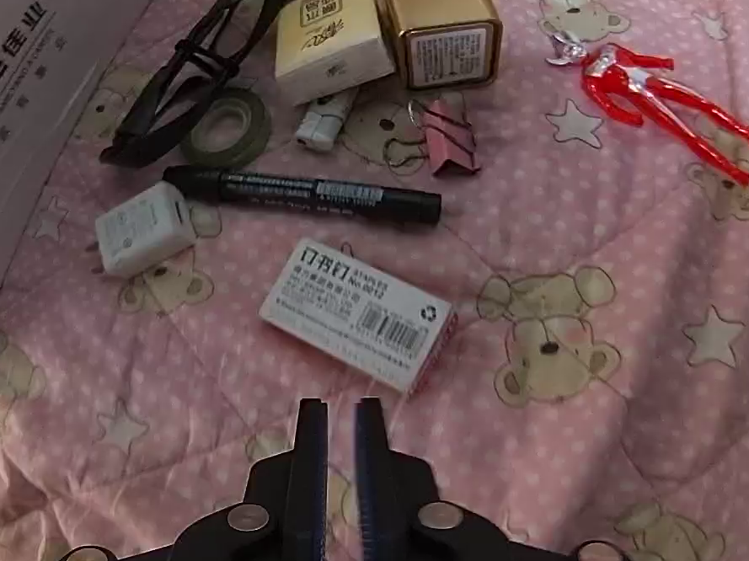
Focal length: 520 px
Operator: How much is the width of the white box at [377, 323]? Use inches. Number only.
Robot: 1.5
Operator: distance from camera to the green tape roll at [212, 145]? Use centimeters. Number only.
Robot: 25.6
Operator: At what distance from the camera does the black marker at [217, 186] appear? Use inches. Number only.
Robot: 9.4
